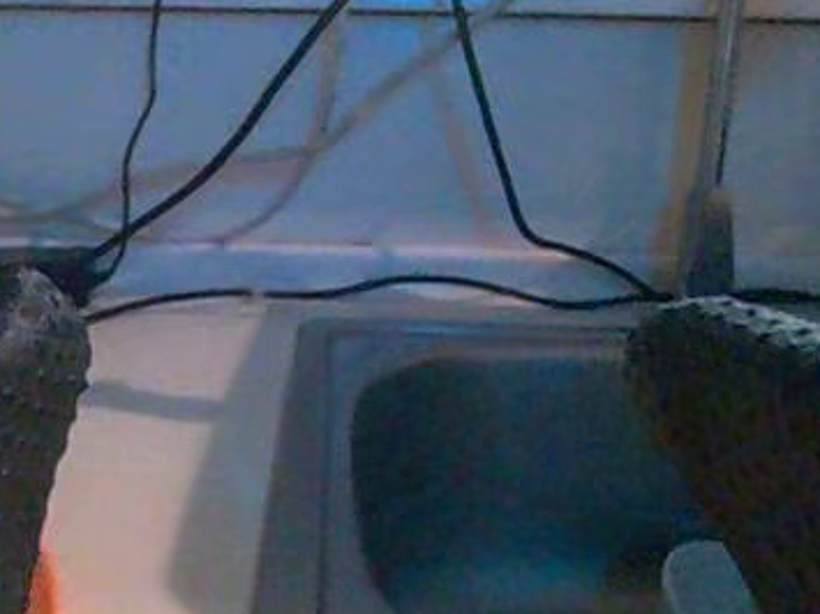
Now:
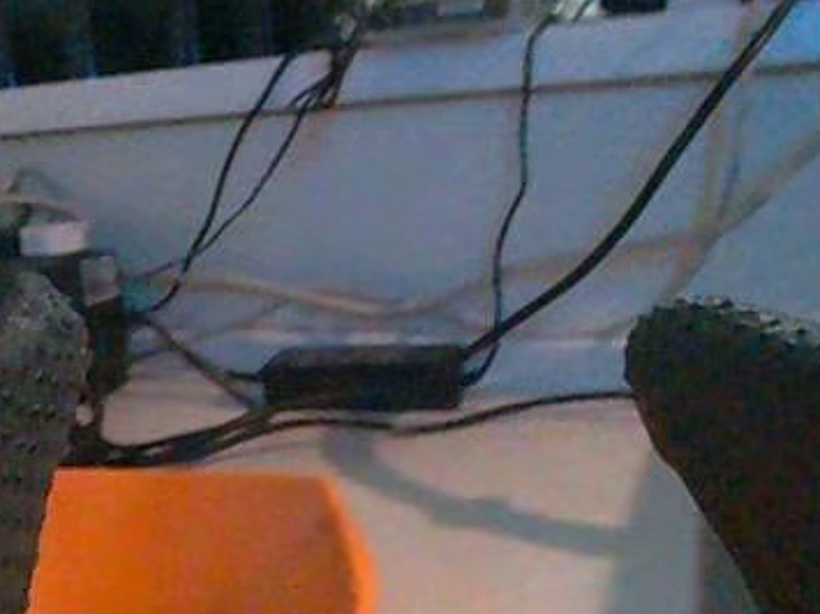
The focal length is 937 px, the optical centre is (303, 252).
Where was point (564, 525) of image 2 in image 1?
[174, 399]
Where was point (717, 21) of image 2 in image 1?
out of view
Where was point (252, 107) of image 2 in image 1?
out of view
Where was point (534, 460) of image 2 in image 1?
[152, 348]
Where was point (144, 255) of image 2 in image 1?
out of view
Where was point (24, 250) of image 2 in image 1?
out of view
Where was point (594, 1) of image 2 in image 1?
out of view
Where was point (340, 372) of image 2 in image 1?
out of view
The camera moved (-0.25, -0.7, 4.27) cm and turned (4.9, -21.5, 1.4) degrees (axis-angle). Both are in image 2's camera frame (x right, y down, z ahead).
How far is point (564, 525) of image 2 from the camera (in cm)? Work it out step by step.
Same point in image 1: (174, 399)
Lens distortion: small
Without the rotation = (174, 399) rotated by (-4.9, 21.5, -1.4) degrees = (537, 486)
Disparity in y = 486 - 525 = -39 px
Pixels from centre = 486 - 252 = 234 px
Depth = (focal length * move down - pixels from centre * move ahead) / disparity = (937 * (-0.7) - 234 * 4.27) / (-39) = (-655.9 - 999.18) / (-39) = -1655.08 / (-39) = 42.4 cm
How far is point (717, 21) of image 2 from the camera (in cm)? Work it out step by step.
Same point in image 1: out of view, so can't triangulate
Estimated depth: about 52.9 cm
